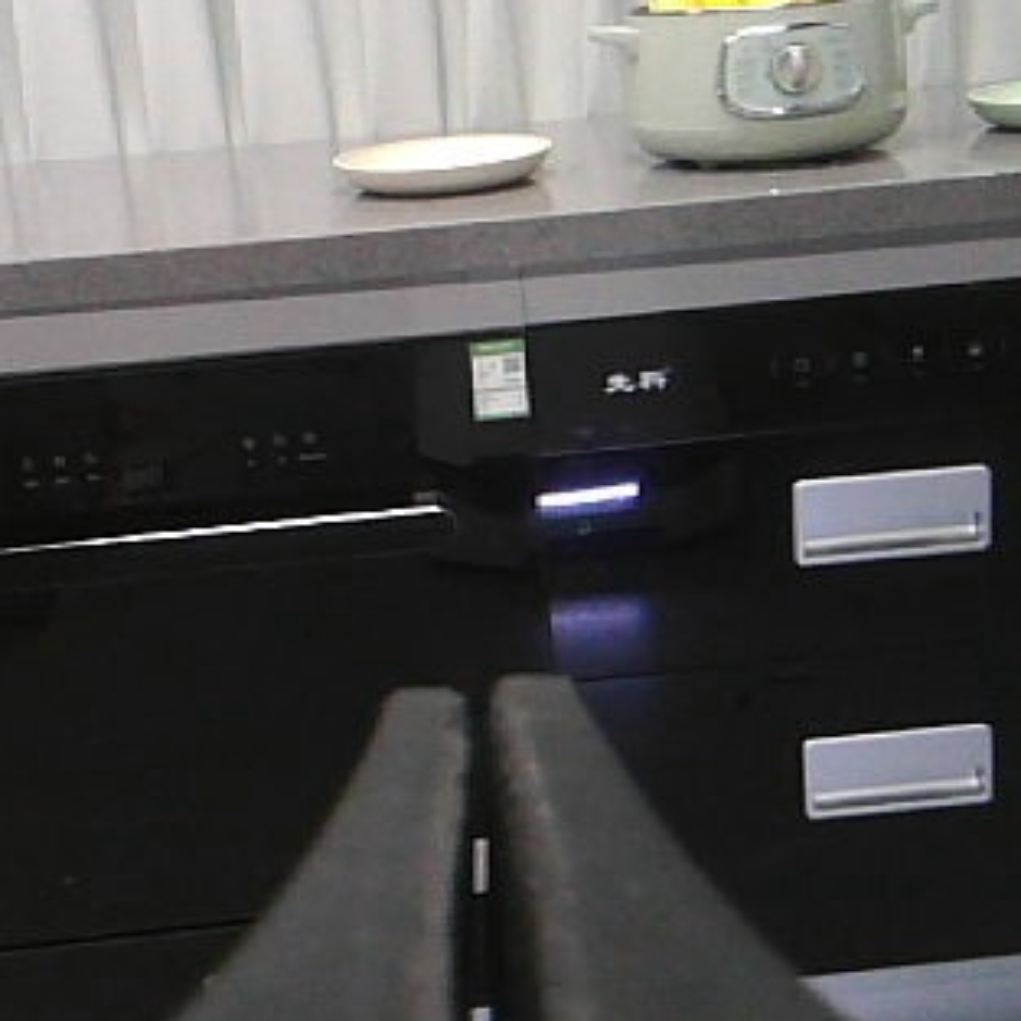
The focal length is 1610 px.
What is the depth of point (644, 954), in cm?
7.9
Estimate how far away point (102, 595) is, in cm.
131.6
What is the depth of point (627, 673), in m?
1.36
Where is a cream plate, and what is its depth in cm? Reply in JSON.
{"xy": [438, 164], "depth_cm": 143.3}
